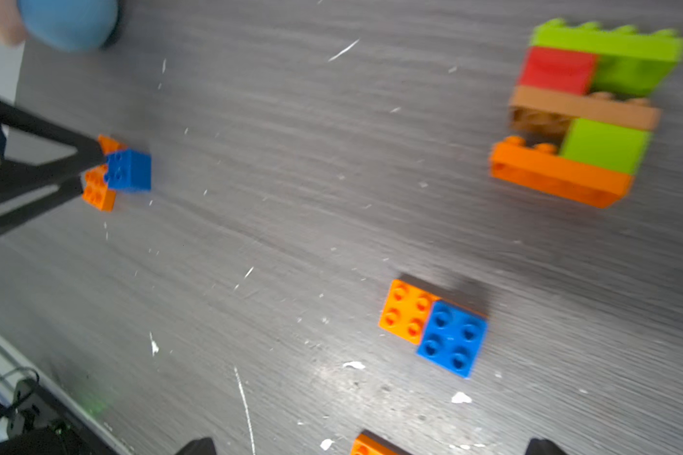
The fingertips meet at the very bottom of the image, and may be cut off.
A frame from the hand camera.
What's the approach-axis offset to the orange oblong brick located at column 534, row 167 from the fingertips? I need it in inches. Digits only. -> 4.2
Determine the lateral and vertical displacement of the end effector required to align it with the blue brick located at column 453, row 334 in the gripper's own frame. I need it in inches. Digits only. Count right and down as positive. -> (1.6, 1.0)
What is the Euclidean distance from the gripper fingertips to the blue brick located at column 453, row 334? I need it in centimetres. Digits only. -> 9.7
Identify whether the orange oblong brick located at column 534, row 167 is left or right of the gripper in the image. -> right
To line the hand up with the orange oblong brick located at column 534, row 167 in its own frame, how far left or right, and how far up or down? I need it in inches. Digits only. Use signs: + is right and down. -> (3.0, -2.2)
